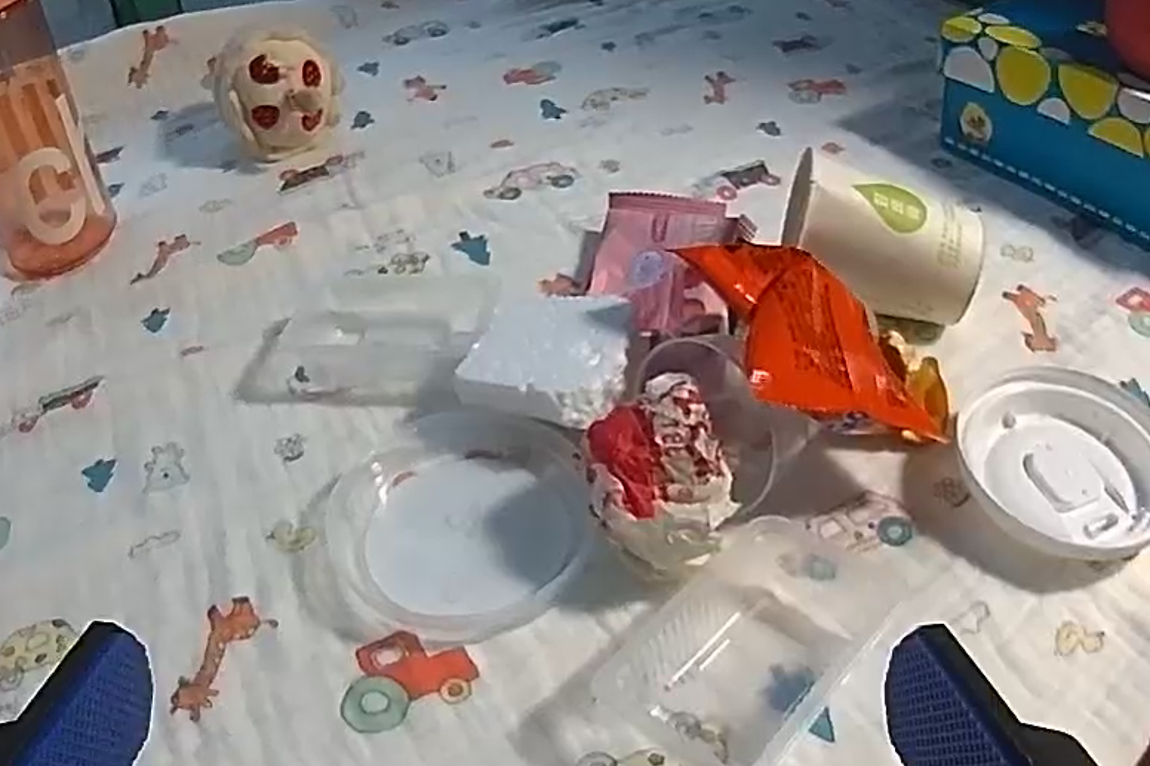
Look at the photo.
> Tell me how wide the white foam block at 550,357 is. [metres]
0.065 metres or so.
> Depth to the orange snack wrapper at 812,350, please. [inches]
The depth is 11.3 inches.
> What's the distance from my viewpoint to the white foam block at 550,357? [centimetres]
34.3 centimetres, roughly.
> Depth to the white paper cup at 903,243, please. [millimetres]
I'd estimate 352 millimetres.
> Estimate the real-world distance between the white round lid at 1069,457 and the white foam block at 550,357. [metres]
0.208 metres or so.
